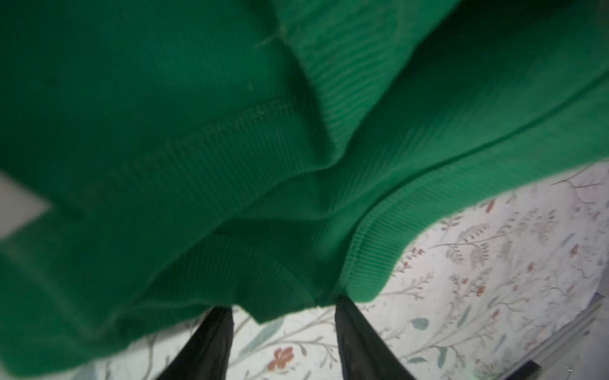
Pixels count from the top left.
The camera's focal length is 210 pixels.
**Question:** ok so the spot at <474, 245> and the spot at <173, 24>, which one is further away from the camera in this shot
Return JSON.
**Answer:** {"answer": "spot at <474, 245>"}

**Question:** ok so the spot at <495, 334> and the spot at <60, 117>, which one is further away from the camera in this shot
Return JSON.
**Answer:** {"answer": "spot at <495, 334>"}

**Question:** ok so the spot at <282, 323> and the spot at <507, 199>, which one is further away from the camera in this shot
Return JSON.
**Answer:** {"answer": "spot at <507, 199>"}

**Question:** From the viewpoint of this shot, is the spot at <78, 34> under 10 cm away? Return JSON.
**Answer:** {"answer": true}

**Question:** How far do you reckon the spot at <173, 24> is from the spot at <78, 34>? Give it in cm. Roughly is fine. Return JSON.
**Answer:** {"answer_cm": 2}

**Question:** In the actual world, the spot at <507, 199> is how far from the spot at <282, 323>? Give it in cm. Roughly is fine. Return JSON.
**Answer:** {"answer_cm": 18}

